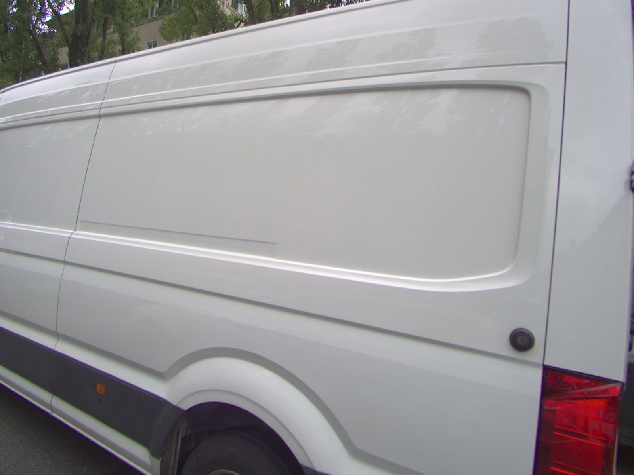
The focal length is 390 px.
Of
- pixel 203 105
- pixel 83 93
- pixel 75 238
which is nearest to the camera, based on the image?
pixel 203 105

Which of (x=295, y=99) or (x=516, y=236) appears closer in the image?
(x=516, y=236)

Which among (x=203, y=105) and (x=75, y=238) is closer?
(x=203, y=105)

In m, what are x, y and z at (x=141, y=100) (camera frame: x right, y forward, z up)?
(-1.01, 2.21, 0.75)

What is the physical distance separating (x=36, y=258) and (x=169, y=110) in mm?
1338

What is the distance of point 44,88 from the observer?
283 cm

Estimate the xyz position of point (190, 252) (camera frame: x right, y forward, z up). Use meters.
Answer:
(-0.61, 1.85, -0.07)

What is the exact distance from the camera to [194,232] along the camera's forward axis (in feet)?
5.64

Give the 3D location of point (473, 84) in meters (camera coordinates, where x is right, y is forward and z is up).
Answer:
(0.43, 1.11, 0.41)

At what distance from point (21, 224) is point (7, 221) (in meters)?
0.22

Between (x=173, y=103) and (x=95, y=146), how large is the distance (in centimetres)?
67

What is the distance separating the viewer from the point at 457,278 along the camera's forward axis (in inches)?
50.8

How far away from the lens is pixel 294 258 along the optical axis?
1589 mm

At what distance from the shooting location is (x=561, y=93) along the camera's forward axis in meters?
1.04

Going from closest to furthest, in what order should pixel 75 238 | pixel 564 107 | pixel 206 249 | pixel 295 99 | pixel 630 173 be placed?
pixel 564 107 → pixel 630 173 → pixel 295 99 → pixel 206 249 → pixel 75 238

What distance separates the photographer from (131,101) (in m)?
2.23

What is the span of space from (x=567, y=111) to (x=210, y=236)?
4.28 feet

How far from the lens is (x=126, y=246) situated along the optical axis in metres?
2.04

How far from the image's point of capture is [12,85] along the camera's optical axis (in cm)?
309

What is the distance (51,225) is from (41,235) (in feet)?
0.32

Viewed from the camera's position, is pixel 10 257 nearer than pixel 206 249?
No

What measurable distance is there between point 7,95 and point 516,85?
3.73 meters

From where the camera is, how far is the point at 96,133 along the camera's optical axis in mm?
2386
